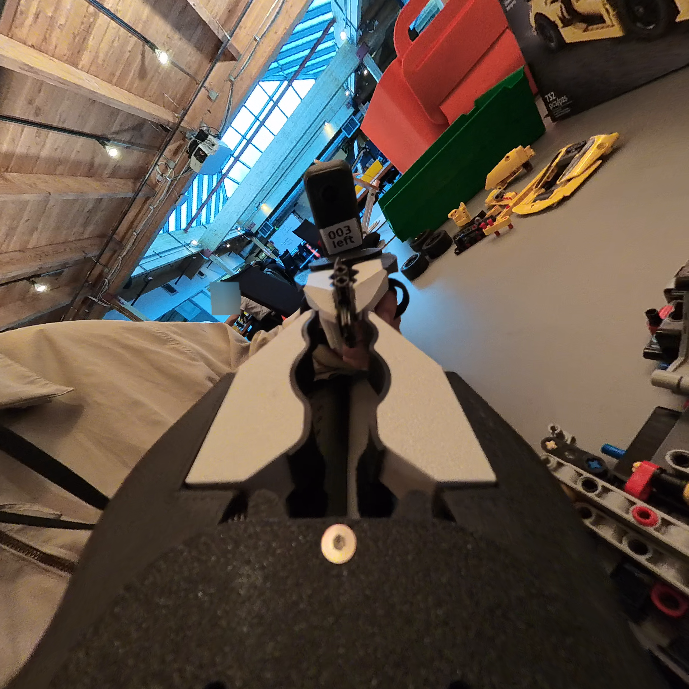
distance from camera to the spot at (x=23, y=153)?
2.92 m

Depth of the spot at (x=440, y=358) from the viewer?
0.28 m

Calculate the distance from the spot at (x=29, y=318) to the spot at (x=440, y=358).
6.39 m

Compute the depth of the spot at (x=322, y=464) in camera coordinates.
0.27 m

From where this photo was taken, how far away is the spot at (x=10, y=271)?
3.49 m

